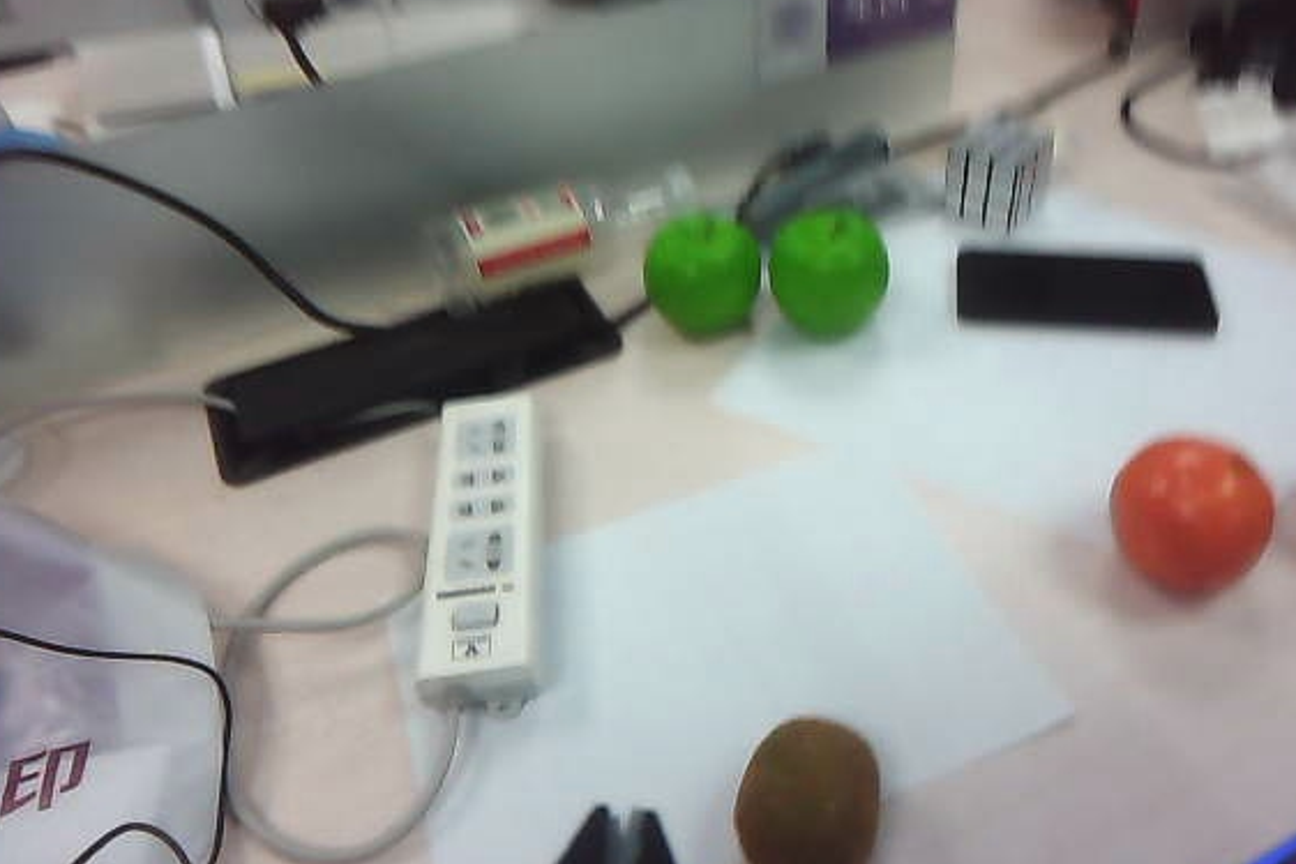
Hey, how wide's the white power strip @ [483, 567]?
Roughly 5.8 cm.

